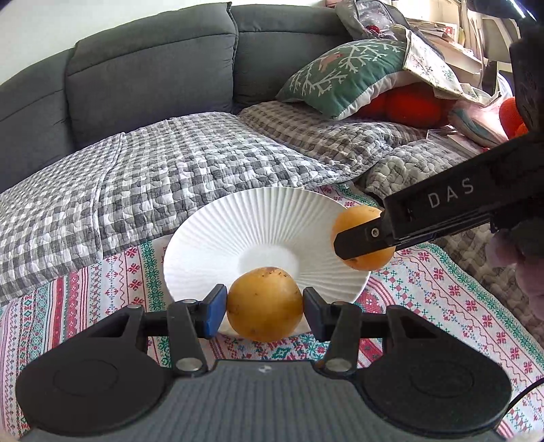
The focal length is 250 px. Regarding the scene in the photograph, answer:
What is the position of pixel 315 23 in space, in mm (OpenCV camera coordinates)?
(190, -782, 691)

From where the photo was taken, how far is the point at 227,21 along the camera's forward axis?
2.041 ft

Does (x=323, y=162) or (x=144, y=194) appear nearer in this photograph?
(x=144, y=194)

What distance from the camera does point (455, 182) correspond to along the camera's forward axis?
70mm

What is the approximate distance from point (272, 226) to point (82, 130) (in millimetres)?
737

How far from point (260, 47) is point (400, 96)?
0.512m

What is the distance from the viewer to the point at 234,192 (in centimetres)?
34.9

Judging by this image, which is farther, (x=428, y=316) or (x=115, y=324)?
(x=428, y=316)

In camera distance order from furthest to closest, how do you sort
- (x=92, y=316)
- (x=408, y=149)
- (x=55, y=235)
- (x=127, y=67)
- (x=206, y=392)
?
(x=127, y=67)
(x=408, y=149)
(x=55, y=235)
(x=92, y=316)
(x=206, y=392)

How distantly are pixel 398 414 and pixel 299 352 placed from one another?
0.171 metres

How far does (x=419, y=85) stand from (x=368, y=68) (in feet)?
0.469

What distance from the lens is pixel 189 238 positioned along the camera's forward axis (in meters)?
0.283

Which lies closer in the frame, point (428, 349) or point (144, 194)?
point (428, 349)

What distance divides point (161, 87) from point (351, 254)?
0.755m

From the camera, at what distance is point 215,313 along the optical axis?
4.53 inches

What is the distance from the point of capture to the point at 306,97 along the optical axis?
1.700 feet

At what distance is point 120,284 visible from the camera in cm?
26.9

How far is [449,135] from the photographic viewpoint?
0.374 m

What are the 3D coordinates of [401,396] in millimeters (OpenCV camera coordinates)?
(32, 38, 43)

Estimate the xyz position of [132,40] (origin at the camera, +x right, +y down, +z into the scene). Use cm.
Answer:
(-42.6, -61.9, 55.4)

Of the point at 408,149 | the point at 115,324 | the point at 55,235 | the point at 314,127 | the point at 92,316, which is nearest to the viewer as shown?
the point at 115,324

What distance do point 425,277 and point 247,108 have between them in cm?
71.5

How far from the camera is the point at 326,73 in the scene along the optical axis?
1.516ft
